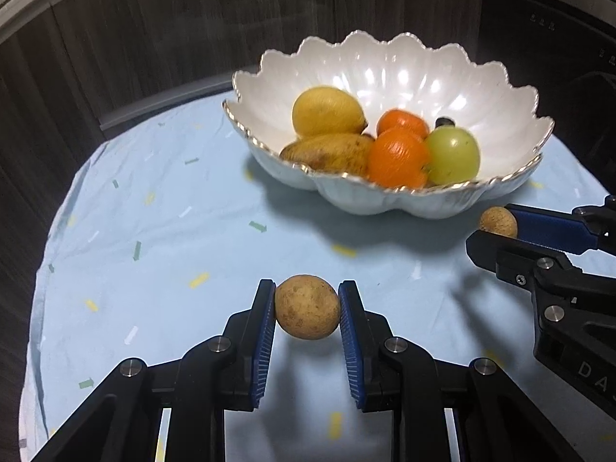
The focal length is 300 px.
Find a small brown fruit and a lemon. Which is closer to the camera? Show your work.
Small brown fruit: at (306, 302), depth ≈ 10.4 cm
Lemon: at (322, 110), depth ≈ 22.3 cm
Depths: 10.4 < 22.3
Answer: small brown fruit
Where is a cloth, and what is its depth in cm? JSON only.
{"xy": [169, 228], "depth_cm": 22.0}
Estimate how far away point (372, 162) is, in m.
0.188
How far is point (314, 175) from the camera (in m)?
0.158
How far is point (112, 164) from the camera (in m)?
0.292
